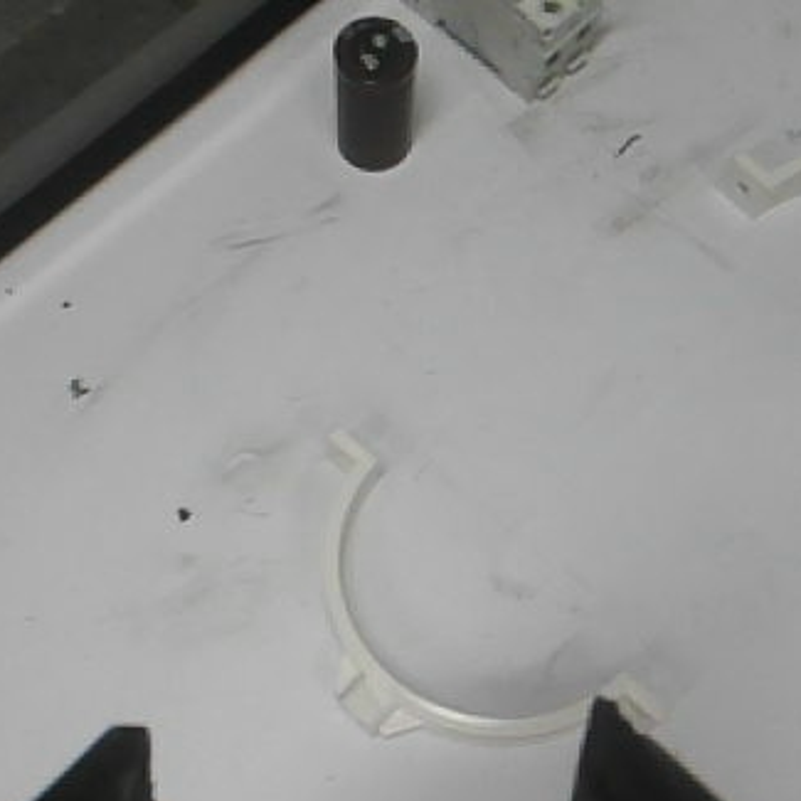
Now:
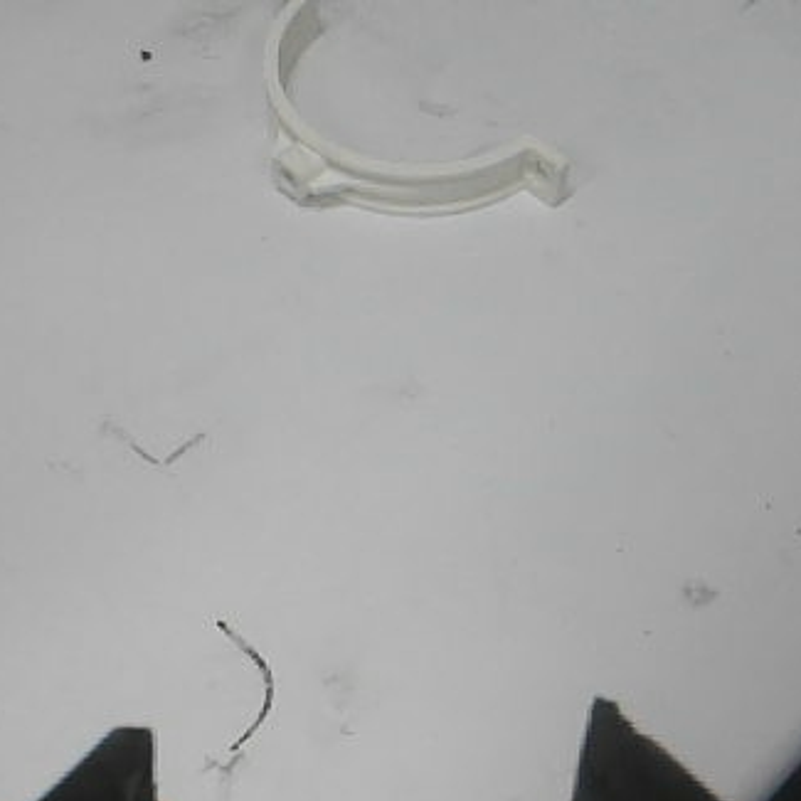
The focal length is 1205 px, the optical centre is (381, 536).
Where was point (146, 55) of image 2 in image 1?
[184, 514]
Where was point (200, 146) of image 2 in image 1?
[253, 646]
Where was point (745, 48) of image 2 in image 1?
out of view
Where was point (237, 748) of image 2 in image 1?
out of view
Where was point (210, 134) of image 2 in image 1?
[263, 628]
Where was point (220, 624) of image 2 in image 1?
out of view
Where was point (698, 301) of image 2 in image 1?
out of view
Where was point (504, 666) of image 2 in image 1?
out of view
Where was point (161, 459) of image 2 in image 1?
out of view
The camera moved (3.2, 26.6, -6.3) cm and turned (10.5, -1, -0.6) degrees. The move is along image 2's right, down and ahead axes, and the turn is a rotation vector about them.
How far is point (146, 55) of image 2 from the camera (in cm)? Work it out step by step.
Same point in image 1: (184, 514)
Lens distortion: small
With the camera's turn undone = (184, 514) rotated by (-10.5, 1, 0.6) degrees = (202, 734)
Shift in y = 734 - 55 = 679 px
Pixels from centre = 734 - 536 = 198 px
Depth = (focal length * move down - pixels from centre * move ahead) / shift = (1205 * 26.6 - 198 * (-6.3)) / 679 = (32053 - (-1247.4)) / 679 = 33300.4 / 679 = 49.0 cm
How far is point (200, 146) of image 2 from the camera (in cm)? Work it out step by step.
Same point in image 1: (253, 646)
Lens distortion: small
With the camera's turn undone = (253, 646) rotated by (-10.5, 1, 0.6) degrees = (268, 873)
Shift in y = 873 - 146 = 727 px
Pixels from centre = 873 - 536 = 337 px
Depth = (focal length * move down - pixels from centre * move ahead) / shift = (1205 * 26.6 - 337 * (-6.3)) / 727 = (32053 - (-2123.1)) / 727 = 34176.1 / 727 = 47.0 cm
